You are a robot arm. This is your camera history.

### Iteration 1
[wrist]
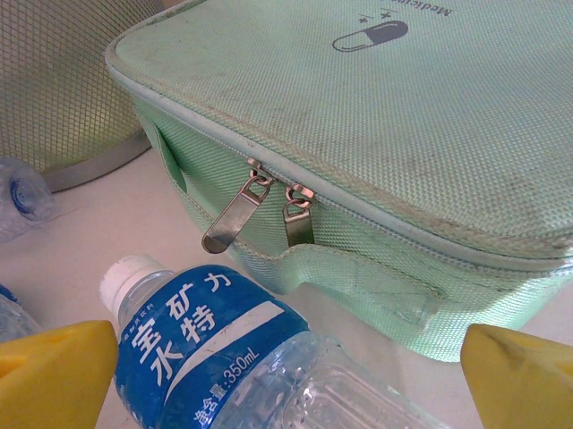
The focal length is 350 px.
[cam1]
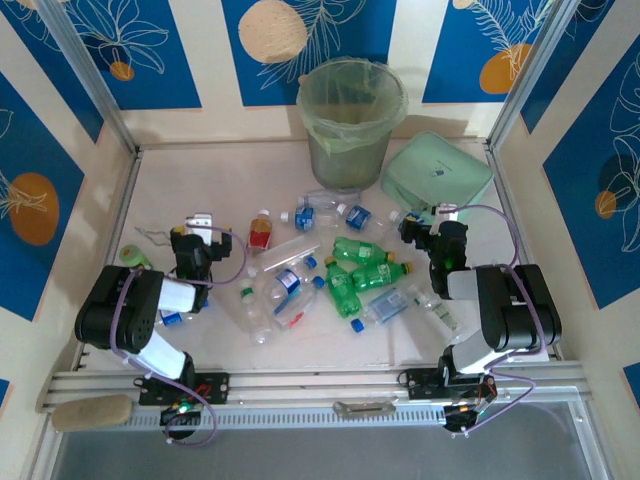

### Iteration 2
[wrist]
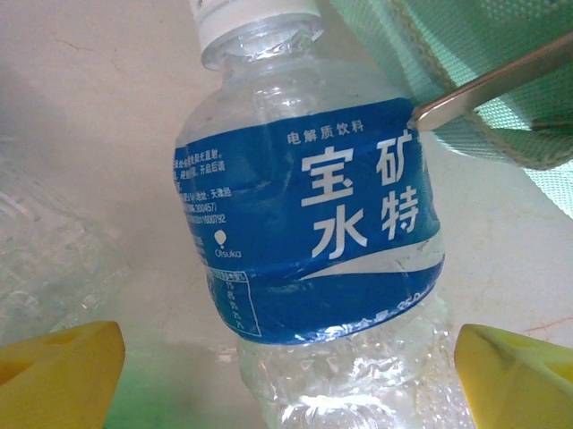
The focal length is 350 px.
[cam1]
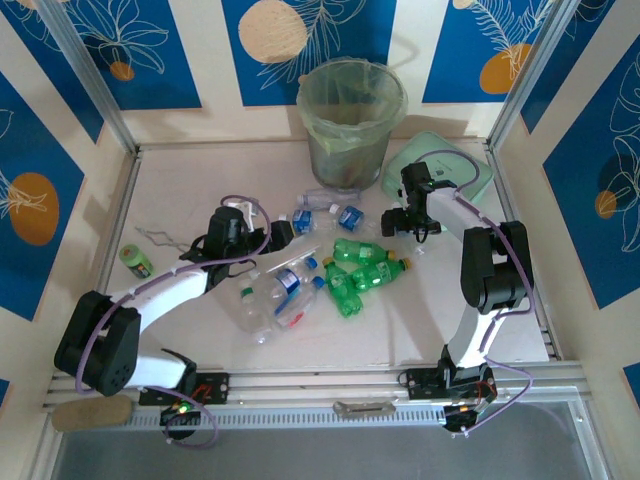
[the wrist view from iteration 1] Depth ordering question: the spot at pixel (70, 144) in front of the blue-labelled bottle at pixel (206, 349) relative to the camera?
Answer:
Nope
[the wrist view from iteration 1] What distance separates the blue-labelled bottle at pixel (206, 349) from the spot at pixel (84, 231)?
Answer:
Around 0.17 m.
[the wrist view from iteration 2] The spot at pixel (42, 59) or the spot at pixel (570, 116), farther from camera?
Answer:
The spot at pixel (42, 59), by depth.
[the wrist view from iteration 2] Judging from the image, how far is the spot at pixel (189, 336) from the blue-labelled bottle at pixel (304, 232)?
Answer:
I'd say 0.09 m.
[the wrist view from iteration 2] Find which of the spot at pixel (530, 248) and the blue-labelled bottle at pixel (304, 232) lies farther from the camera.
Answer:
The spot at pixel (530, 248) is the farther one.
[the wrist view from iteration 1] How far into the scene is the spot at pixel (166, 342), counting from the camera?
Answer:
The camera is 0.11 m from the spot at pixel (166, 342).
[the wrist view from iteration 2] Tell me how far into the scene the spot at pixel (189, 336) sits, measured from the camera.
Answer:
The depth is 0.14 m.
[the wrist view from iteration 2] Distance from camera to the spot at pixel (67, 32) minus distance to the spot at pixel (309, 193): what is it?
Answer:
The spot at pixel (67, 32) is 0.05 m farther back.
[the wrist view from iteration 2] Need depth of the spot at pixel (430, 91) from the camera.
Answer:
Roughly 0.07 m.
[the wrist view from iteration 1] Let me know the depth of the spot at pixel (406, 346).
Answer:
The depth is 0.16 m.
